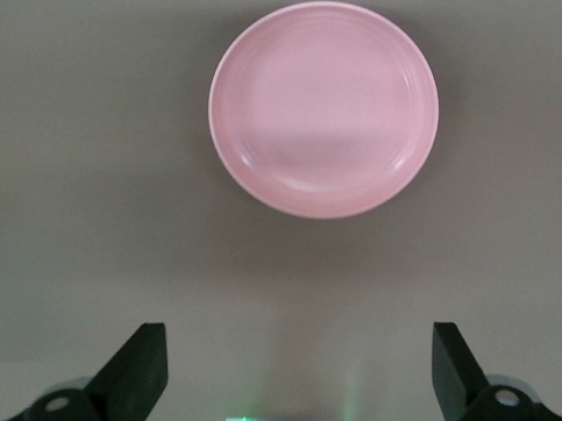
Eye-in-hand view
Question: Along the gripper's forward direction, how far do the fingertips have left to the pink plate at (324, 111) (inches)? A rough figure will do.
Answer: Close to 10 in.

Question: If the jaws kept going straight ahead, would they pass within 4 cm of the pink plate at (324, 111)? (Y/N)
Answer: N

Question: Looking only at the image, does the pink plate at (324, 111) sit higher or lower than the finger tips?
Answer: The pink plate at (324, 111) is higher in the image.

